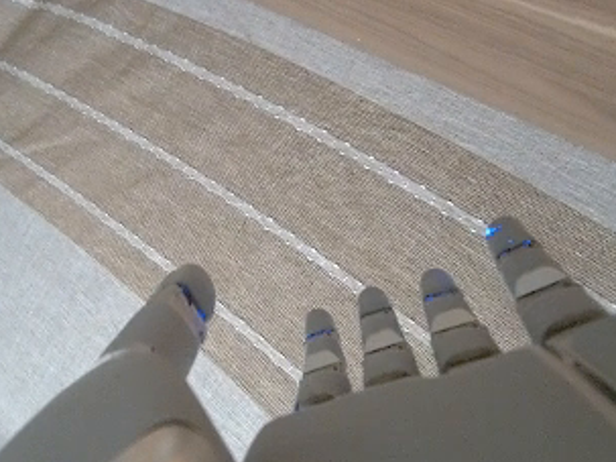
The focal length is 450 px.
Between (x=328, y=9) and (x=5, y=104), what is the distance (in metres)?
0.540

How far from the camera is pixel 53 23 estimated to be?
0.661 meters

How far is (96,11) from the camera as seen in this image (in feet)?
2.081

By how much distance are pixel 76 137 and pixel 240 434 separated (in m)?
0.431

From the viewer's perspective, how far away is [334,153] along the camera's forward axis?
0.497 metres

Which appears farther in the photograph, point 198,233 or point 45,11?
point 45,11

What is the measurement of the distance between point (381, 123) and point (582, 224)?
198 mm

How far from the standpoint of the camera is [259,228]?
1.644 feet

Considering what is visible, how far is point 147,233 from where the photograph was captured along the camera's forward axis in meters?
0.539

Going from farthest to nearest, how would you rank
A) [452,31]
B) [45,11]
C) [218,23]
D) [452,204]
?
[45,11] → [218,23] → [452,204] → [452,31]

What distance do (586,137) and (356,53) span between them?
218 millimetres

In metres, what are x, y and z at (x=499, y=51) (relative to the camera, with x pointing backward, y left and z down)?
(-0.354, -0.134, -0.116)

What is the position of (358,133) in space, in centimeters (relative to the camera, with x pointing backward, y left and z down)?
(-49.2, -5.0, -9.2)

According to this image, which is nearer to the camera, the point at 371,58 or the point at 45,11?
the point at 371,58

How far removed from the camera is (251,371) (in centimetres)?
47.3

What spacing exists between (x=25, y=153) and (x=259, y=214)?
1.301 feet

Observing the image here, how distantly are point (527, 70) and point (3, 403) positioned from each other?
703mm

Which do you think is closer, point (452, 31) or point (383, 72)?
point (452, 31)

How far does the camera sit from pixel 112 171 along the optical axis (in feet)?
1.878

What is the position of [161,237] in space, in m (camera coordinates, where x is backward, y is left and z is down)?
(-0.533, 0.181, 0.008)

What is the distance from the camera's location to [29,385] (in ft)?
1.834

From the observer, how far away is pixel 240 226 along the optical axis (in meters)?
0.506

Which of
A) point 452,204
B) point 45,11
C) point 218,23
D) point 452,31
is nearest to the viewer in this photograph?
point 452,31
